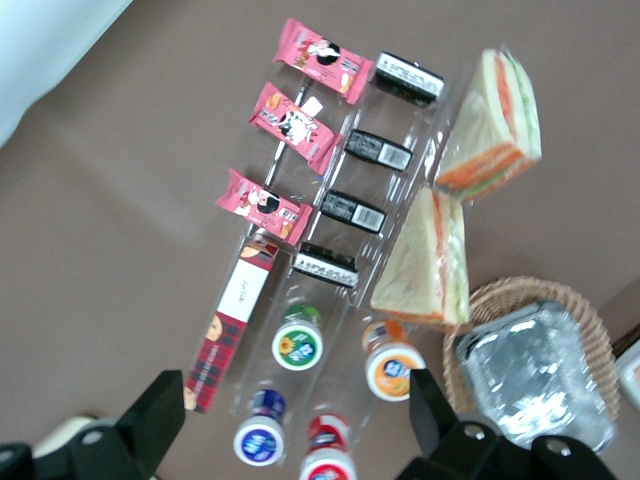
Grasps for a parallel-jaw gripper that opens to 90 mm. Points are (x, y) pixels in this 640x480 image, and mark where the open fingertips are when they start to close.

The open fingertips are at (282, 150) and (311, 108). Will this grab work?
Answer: Yes

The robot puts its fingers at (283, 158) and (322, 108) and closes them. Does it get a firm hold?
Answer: Yes

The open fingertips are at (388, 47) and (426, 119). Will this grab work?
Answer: No

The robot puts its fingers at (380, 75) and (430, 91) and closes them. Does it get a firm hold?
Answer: No

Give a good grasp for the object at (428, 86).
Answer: [[394, 104], [412, 60]]

